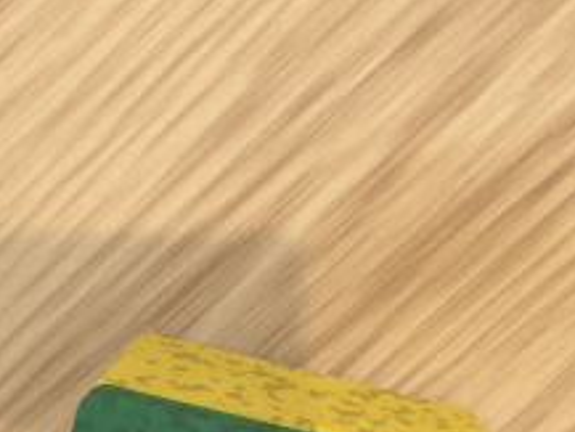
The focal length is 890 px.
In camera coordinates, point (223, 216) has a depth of 16.0 cm.
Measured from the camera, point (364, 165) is 15.7 cm away.
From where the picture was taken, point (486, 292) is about 15.8 cm away.
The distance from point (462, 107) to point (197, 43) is 4.7 cm.
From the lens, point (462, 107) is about 15.4 cm away.
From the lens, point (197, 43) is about 15.6 cm away.
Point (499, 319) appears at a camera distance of 15.9 cm.
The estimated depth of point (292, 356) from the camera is 16.3 cm.
